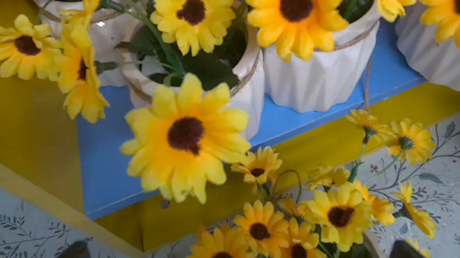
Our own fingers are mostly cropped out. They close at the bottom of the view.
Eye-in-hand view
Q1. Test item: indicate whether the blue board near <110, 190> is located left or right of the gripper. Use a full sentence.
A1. Relative to the gripper, the blue board near <110, 190> is on the left.

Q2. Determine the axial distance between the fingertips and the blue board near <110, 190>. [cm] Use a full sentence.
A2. The fingertips would come level with the blue board near <110, 190> after a forward move of 9.5 cm.

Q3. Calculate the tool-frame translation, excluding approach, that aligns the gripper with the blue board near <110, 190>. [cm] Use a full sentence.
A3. To center the blue board near <110, 190> on the tool axis, the gripper moves 8.9 cm left and 6.9 cm down.

